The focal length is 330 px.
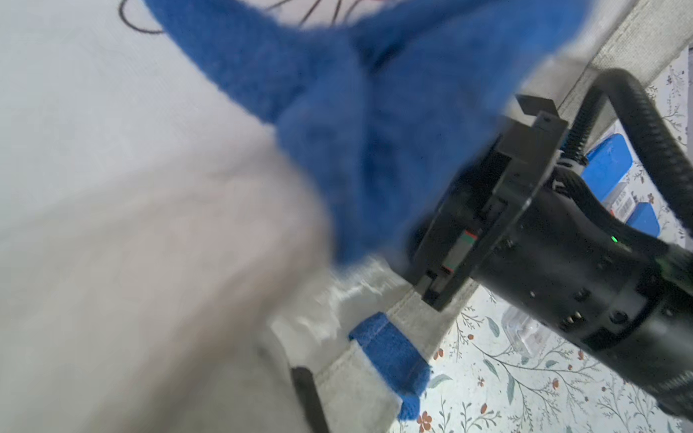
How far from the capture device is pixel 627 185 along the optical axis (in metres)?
0.542

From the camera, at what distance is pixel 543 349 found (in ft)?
1.445

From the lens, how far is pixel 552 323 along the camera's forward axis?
6.23 inches

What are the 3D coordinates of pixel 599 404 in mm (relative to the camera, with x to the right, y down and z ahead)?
(307, 217, 486)

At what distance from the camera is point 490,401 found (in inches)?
15.54

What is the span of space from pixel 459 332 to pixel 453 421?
3.19 inches

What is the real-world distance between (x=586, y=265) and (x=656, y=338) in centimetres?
2.9

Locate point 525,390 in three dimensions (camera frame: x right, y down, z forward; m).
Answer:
(0.194, 0.181, 0.423)

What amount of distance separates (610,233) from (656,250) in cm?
1.6

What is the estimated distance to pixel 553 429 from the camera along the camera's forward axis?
0.442m

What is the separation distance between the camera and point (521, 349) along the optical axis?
424mm

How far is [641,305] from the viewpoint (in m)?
0.146

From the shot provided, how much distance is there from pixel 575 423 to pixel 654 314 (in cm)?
40.5

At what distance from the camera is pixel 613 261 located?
15.2 cm

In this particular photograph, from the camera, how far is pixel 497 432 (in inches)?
15.64

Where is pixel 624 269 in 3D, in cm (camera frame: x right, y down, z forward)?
(10.6, 1.9, 15.1)
